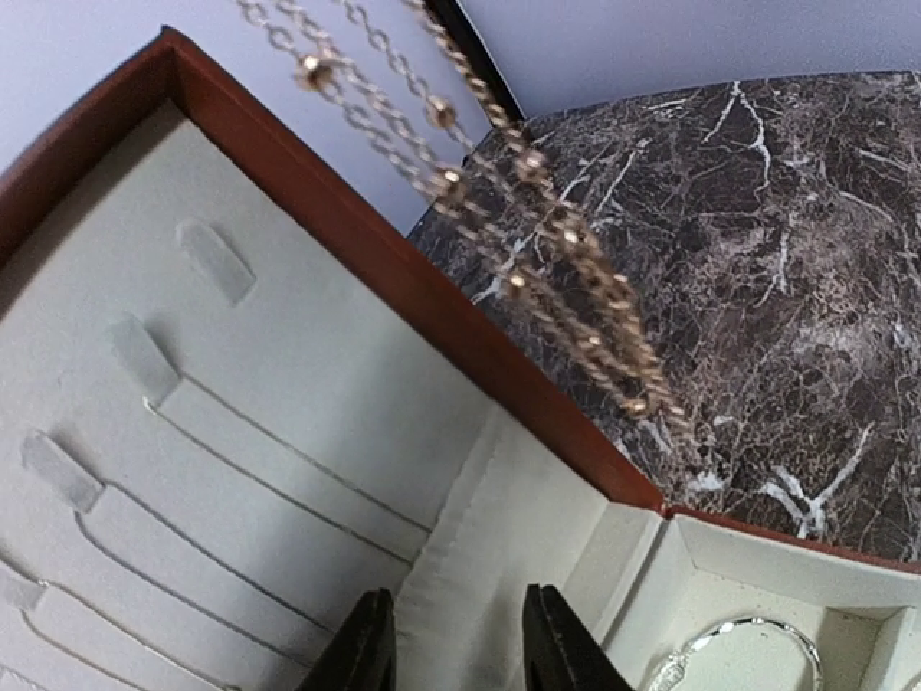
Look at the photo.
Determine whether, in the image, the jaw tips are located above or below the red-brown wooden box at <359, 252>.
below
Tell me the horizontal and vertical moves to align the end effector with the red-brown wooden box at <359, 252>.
21 mm left and 65 mm up
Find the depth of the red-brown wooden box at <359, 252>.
99 mm
